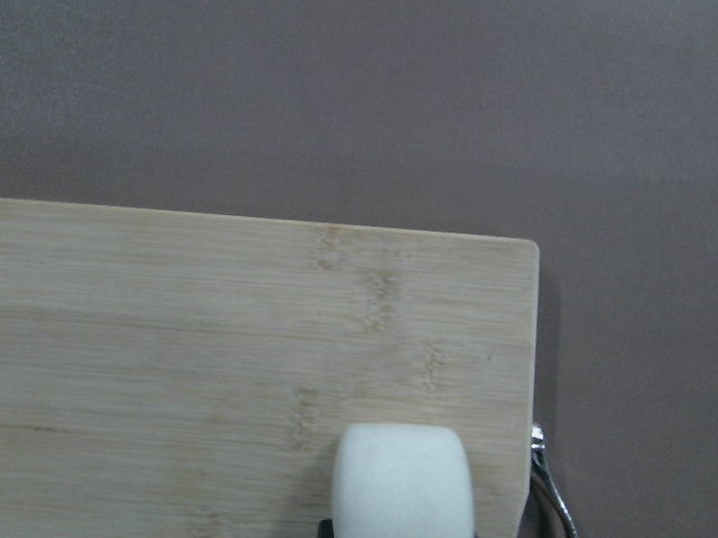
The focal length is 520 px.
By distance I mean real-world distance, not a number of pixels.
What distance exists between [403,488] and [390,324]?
52 millimetres

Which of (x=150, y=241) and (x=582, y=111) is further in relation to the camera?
(x=582, y=111)

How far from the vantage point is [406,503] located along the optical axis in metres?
0.127

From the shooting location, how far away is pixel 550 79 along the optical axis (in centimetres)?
19.4

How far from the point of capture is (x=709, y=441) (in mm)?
178

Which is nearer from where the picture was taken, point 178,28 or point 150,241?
point 150,241

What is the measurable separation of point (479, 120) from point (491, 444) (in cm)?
11.3

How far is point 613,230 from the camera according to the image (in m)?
0.187

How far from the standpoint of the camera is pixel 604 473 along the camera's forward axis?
0.579ft

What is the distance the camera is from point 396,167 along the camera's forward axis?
190mm

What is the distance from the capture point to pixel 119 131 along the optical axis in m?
0.192

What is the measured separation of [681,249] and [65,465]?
0.720 feet

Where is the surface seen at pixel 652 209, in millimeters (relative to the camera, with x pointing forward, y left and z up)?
(188, -105, 23)

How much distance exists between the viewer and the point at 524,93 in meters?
0.193

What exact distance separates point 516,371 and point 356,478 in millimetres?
63

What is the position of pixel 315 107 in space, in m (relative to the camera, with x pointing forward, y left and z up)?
(0.193, 0.016, 0.061)

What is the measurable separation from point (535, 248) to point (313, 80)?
10.1 centimetres

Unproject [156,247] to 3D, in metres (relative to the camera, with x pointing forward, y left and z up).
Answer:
(0.171, 0.066, 0.008)

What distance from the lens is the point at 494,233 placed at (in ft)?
0.613

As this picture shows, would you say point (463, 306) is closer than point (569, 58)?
Yes

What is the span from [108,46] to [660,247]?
216 millimetres
